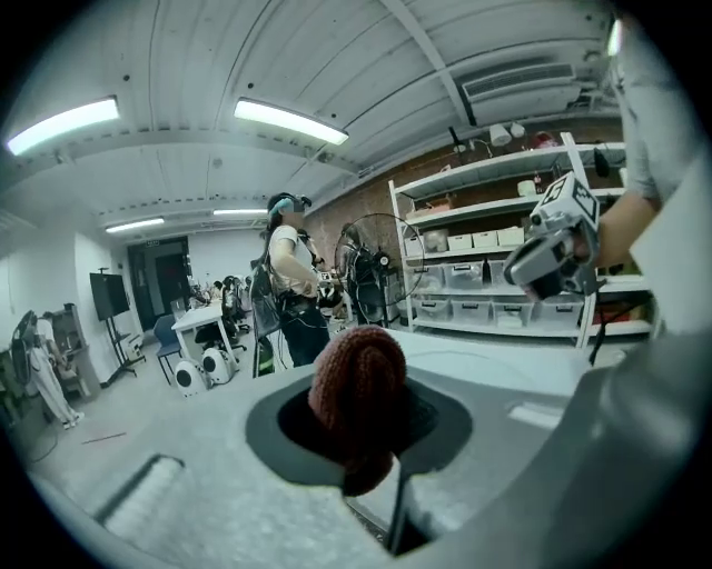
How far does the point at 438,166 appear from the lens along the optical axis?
6.684 feet

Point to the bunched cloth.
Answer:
[358,387]

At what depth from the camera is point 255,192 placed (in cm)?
313.9

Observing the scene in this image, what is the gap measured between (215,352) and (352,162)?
11.951 ft

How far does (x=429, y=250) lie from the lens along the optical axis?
1.83m

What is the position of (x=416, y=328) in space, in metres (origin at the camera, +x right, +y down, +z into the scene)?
(0.857, 0.683, 2.250)

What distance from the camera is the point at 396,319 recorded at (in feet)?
8.82

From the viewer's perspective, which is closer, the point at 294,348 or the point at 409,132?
the point at 294,348

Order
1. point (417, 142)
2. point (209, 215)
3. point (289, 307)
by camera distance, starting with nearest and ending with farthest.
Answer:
point (289, 307), point (417, 142), point (209, 215)

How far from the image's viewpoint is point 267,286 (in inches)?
31.35

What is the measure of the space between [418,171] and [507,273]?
2808 millimetres

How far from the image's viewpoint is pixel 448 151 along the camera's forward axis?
1.87 meters

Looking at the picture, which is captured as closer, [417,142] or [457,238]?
[457,238]

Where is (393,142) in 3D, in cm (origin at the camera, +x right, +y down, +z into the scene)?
(61.5, -227.6, 228.5)

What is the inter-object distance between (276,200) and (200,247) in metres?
4.60

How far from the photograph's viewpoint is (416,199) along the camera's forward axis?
232.9 centimetres

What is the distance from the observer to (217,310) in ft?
6.13

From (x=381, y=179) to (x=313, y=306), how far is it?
2780 millimetres
